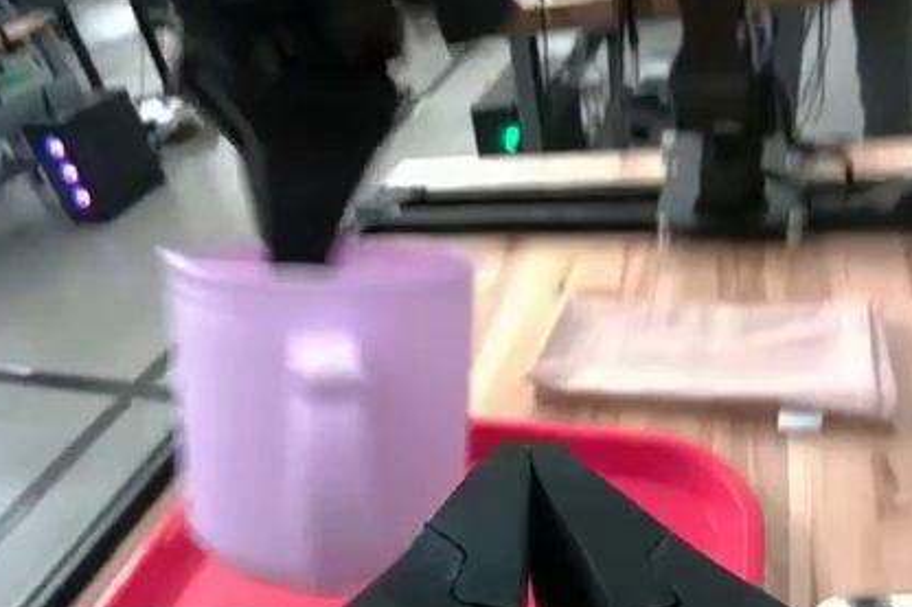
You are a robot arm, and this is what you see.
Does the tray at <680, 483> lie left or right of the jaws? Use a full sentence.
With the gripper as reference, the tray at <680, 483> sits to the right.
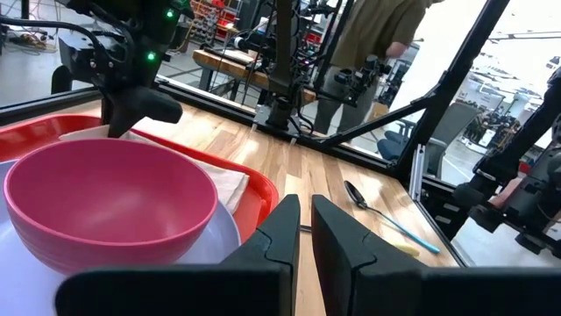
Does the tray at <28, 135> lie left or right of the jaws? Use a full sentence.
With the gripper as reference, the tray at <28, 135> sits to the left.
